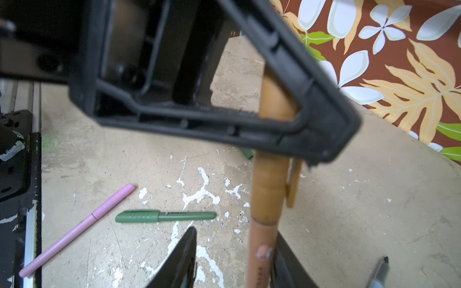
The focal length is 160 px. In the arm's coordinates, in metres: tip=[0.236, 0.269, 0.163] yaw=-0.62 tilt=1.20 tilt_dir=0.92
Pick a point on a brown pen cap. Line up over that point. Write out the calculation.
Brown pen cap: pixel (268, 184)
Going straight down, the gripper lands at: (219, 269)
Offset right in the picture ~ 0.010 m
Offset up in the picture ~ 0.002 m
Picture right, in the arm's axes = (cos(yaw), sin(yaw)) = (cos(-0.62), sin(-0.62)) = (0.814, -0.581)
Picture up, in the arm's axes = (-sin(yaw), cos(yaw)) = (0.581, 0.814)
Move = offset right * picture right + offset up * picture up = 0.010 * (0.814, -0.581) + 0.002 * (0.581, 0.814) = (0.009, -0.004) m
New position = tip + move = (0.236, 0.269) + (0.009, -0.004) = (0.245, 0.265) m
Length of the move = sqrt(0.009**2 + (-0.004)**2) = 0.010 m
Lined up already (within 0.02 m)? 0.010 < 0.02, so yes
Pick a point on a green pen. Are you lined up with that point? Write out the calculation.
Green pen: pixel (187, 216)
Going straight down, the gripper lands at: (219, 269)
Offset right in the picture ~ -0.049 m
Offset up in the picture ~ 0.057 m
Picture right, in the arm's axes = (cos(yaw), sin(yaw)) = (cos(-0.62), sin(-0.62)) = (0.814, -0.581)
Picture up, in the arm's axes = (-sin(yaw), cos(yaw)) = (0.581, 0.814)
Move = offset right * picture right + offset up * picture up = -0.049 * (0.814, -0.581) + 0.057 * (0.581, 0.814) = (-0.007, 0.075) m
New position = tip + move = (0.236, 0.269) + (-0.007, 0.075) = (0.229, 0.344) m
Length of the move = sqrt((-0.007)**2 + 0.075**2) = 0.075 m
Lined up (within 0.02 m)? 0.075 >= 0.02, so no
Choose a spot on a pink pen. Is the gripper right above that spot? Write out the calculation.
Pink pen: pixel (72, 235)
Going straight down, the gripper lands at: (219, 269)
Offset right in the picture ~ -0.194 m
Offset up in the picture ~ 0.032 m
Picture right, in the arm's axes = (cos(yaw), sin(yaw)) = (cos(-0.62), sin(-0.62)) = (0.814, -0.581)
Picture up, in the arm's axes = (-sin(yaw), cos(yaw)) = (0.581, 0.814)
Move = offset right * picture right + offset up * picture up = -0.194 * (0.814, -0.581) + 0.032 * (0.581, 0.814) = (-0.139, 0.139) m
New position = tip + move = (0.236, 0.269) + (-0.139, 0.139) = (0.097, 0.408) m
Length of the move = sqrt((-0.139)**2 + 0.139**2) = 0.197 m
Lined up (within 0.02 m)? 0.197 >= 0.02, so no
